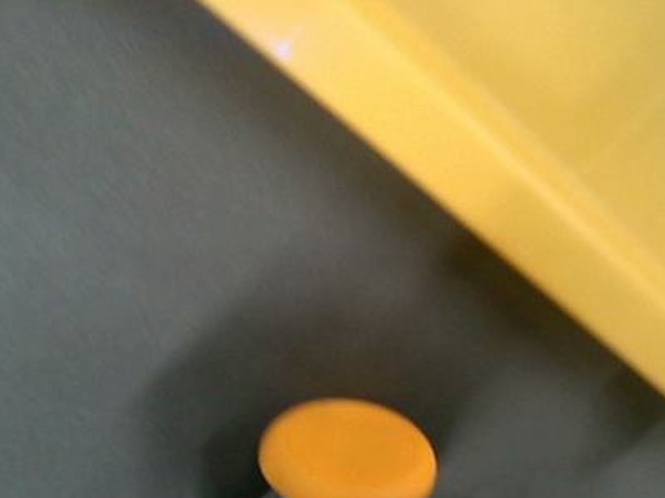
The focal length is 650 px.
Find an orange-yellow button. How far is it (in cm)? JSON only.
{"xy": [350, 462], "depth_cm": 13.4}
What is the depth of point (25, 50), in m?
0.123
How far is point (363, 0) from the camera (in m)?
0.127
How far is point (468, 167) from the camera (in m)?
0.121
